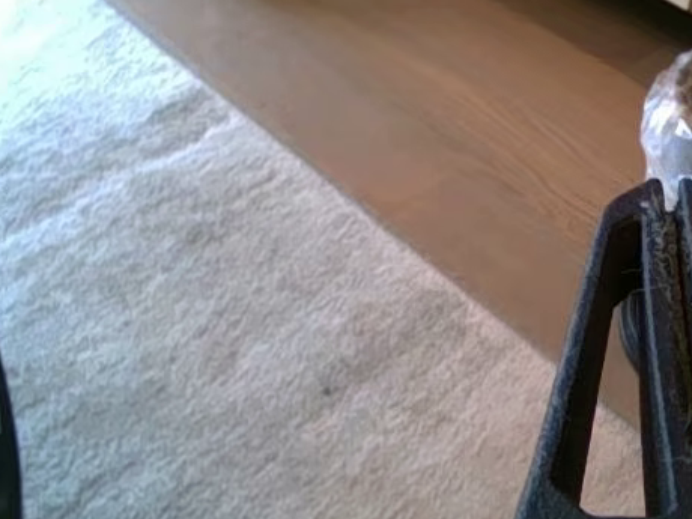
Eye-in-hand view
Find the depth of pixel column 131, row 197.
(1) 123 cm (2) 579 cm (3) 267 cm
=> 1
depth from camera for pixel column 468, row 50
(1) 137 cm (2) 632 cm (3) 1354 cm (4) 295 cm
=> 1
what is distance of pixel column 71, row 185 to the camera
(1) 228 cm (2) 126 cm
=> 2
